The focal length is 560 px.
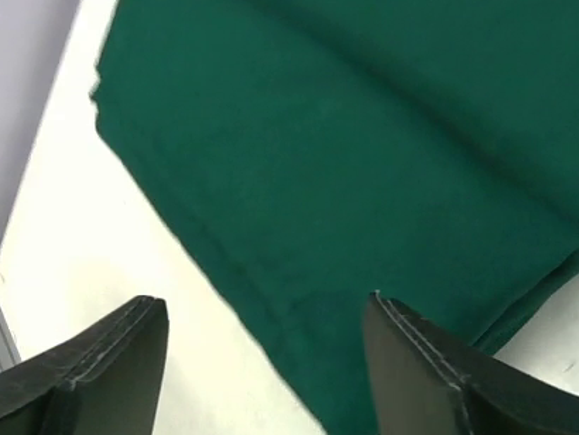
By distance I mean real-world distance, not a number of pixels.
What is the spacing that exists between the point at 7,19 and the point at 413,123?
44.9 centimetres

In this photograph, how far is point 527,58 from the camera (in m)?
0.221

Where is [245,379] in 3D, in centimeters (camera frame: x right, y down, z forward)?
(-2.6, 9.3, 31.8)

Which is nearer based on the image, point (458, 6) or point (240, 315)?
point (458, 6)

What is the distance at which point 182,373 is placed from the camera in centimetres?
35.9

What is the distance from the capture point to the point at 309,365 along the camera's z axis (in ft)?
0.792

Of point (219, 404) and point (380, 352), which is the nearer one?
point (380, 352)

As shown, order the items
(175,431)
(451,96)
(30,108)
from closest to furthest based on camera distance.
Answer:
1. (451,96)
2. (175,431)
3. (30,108)

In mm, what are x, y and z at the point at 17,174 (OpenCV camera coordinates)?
(-302, -48, 604)

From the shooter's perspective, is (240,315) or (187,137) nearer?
(240,315)

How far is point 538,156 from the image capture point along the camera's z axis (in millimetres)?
215

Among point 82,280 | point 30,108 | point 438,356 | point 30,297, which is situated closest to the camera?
point 438,356

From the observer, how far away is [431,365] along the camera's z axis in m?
0.094

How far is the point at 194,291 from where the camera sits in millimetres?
357

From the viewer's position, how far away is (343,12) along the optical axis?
0.286 metres

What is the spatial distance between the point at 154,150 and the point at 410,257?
183 millimetres

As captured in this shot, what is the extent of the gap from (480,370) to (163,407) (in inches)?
12.63

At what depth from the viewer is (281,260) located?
0.258 meters

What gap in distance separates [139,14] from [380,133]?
0.206 m

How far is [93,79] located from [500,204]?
385 mm

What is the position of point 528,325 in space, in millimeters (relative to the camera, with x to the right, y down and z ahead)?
(91, 41, 214)

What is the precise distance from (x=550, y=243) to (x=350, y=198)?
0.081 metres

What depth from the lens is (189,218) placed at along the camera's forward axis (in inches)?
12.44
